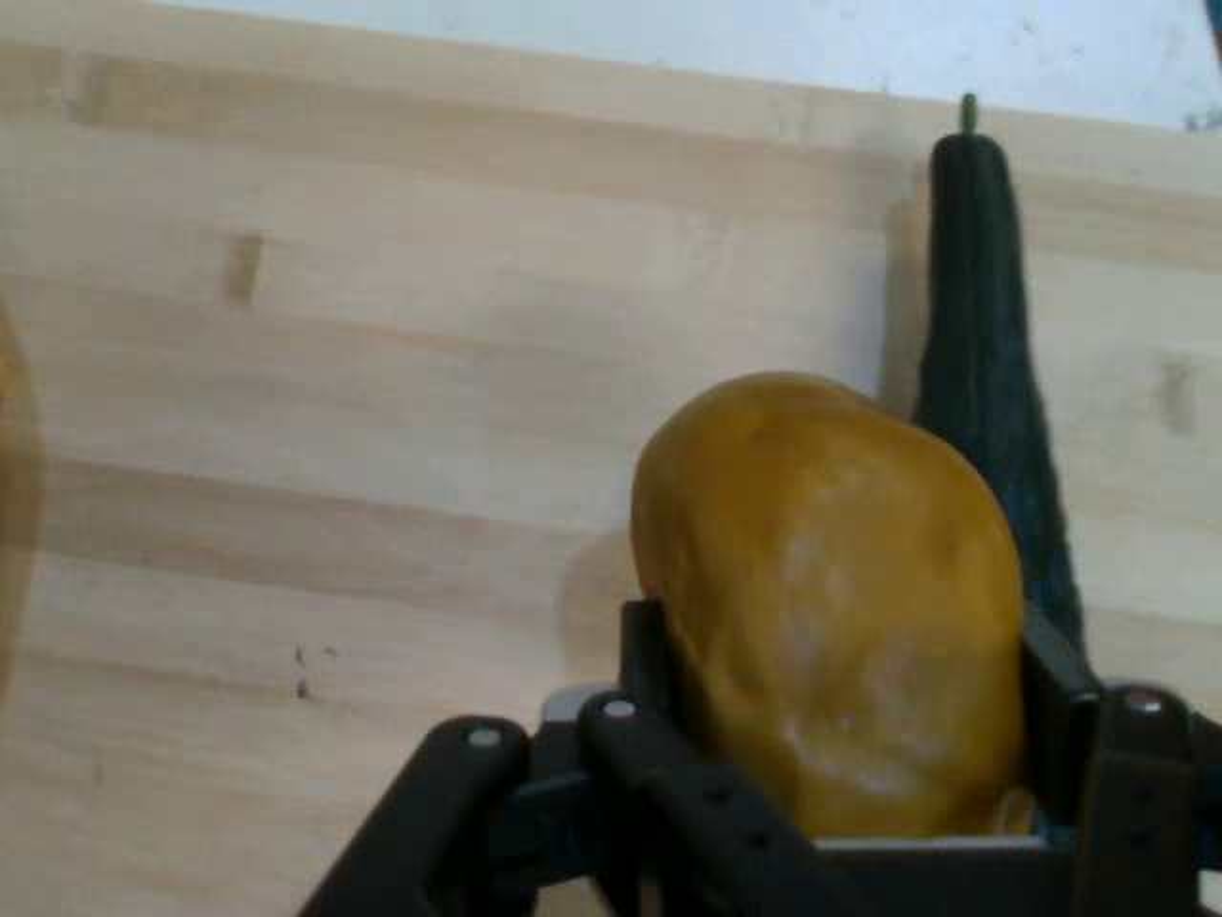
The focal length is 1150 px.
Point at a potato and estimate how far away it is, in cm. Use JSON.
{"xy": [831, 602], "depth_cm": 15.4}
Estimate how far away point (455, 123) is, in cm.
32.7
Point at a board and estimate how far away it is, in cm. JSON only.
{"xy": [382, 383], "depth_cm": 30.1}
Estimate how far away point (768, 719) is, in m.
0.148
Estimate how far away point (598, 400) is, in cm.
30.0
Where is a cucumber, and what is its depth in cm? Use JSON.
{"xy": [984, 325], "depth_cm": 26.8}
